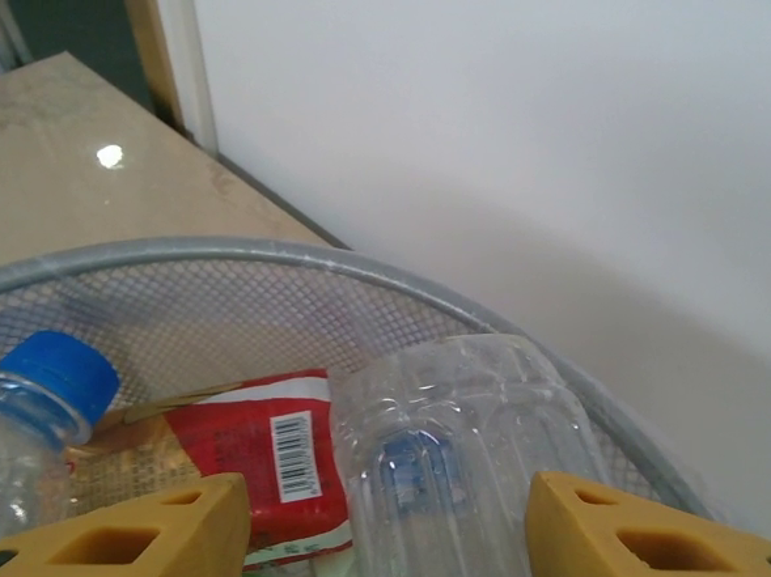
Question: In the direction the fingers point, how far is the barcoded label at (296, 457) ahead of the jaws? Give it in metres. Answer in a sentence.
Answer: The approach depth from the fingertips to the barcoded label at (296, 457) is about 0.052 m.

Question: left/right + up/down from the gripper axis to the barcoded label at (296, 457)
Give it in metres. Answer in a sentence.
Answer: In gripper coordinates, pointing the fingers straight at the barcoded label at (296, 457) calls for a shift of 0.029 m left and 0.039 m down.

